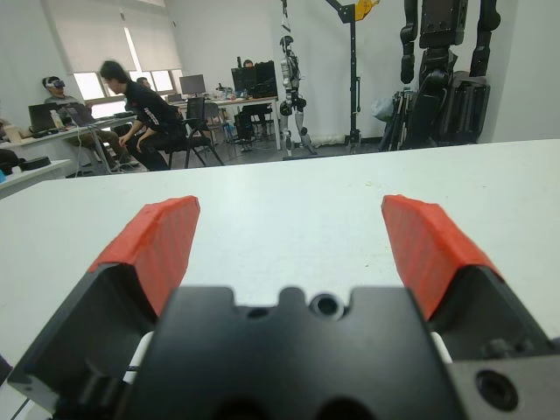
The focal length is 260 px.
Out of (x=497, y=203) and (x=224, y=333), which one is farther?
(x=497, y=203)

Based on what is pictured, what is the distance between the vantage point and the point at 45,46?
2.933 meters

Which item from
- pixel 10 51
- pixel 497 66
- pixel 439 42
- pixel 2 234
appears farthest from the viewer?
pixel 10 51

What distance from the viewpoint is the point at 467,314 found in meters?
0.073

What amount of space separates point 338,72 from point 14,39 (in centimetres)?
352.3

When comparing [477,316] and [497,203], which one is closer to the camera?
[477,316]

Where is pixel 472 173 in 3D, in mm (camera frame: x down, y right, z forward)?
(-93, 323, 455)

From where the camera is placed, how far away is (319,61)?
9.338 feet

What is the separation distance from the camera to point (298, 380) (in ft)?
0.145

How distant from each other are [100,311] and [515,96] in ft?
8.733

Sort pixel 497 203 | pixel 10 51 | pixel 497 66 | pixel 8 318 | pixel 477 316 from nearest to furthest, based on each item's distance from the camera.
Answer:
1. pixel 477 316
2. pixel 8 318
3. pixel 497 203
4. pixel 497 66
5. pixel 10 51

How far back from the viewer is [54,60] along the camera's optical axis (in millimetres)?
3040

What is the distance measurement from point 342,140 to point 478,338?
331.6 centimetres

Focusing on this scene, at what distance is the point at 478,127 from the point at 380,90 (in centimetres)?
112.5

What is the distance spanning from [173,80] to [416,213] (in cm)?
524.0

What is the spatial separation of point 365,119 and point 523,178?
283.0 centimetres

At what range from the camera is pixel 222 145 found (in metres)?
3.881

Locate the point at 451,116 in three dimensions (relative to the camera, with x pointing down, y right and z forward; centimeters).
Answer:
(-87.5, 130.1, 207.0)

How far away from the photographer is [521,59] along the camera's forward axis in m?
1.769

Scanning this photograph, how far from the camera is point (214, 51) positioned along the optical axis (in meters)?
3.850

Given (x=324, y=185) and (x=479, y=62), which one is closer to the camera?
(x=324, y=185)

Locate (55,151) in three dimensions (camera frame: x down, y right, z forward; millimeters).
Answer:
(-840, -2613, 2884)

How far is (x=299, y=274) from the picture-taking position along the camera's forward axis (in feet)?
0.864
